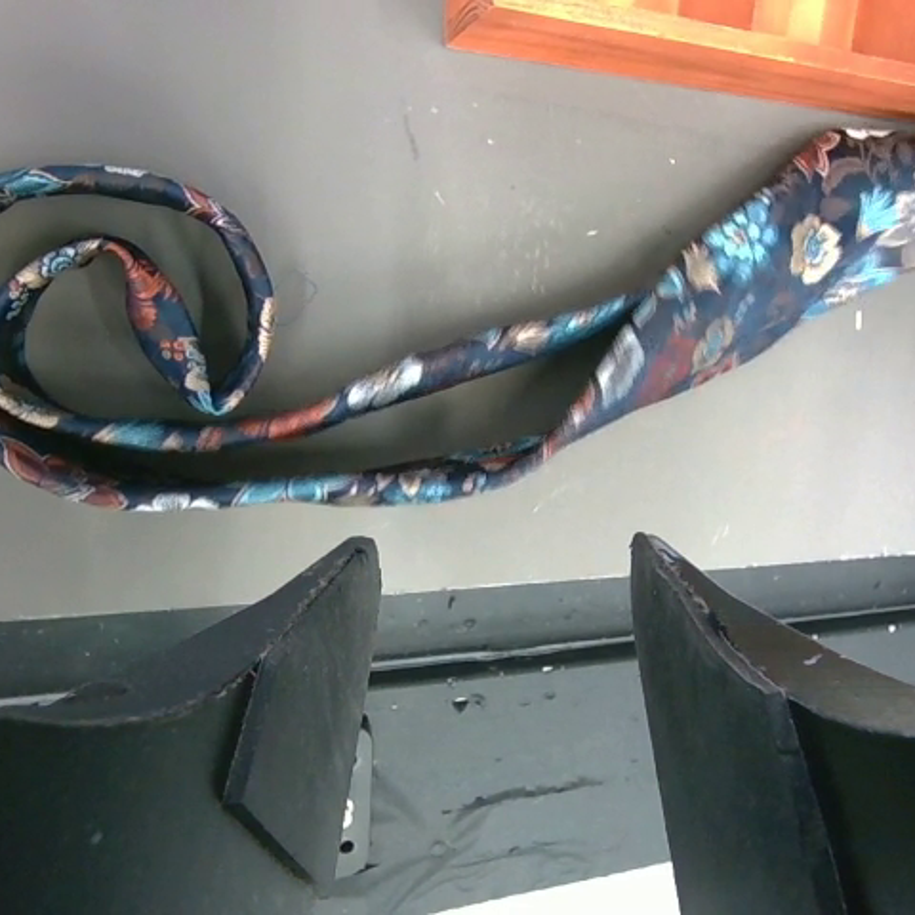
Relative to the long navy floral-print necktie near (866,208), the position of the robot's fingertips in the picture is lower.
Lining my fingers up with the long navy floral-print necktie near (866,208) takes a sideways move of 14 centimetres to the right.
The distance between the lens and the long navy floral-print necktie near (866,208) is 29 centimetres.
